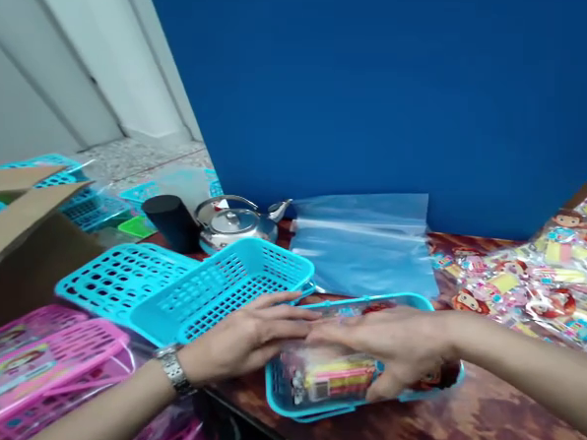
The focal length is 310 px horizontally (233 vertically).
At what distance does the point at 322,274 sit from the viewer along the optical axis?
0.524m

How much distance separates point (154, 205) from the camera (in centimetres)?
51.9

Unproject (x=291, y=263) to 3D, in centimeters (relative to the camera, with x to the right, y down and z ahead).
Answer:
(0.0, 8.7, 46.9)

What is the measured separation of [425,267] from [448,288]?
59mm

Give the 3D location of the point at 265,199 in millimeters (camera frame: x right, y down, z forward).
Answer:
(-46, -47, 574)

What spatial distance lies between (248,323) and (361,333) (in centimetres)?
10.2

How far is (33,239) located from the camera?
30.83 inches

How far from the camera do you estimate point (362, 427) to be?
0.336 m

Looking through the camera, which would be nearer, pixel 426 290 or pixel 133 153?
pixel 426 290

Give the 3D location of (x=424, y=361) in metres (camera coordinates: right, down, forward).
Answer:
(0.101, 0.146, 0.222)

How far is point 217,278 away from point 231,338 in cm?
21.1

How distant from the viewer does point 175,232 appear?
0.567 m

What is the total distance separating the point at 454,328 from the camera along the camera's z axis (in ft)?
0.704

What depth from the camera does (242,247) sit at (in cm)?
48.2

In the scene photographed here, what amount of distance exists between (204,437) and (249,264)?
313 millimetres

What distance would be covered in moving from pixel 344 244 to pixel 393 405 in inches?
12.79

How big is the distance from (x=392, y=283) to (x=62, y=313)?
507mm

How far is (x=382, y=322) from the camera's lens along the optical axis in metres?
0.257

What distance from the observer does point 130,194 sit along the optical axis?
735mm
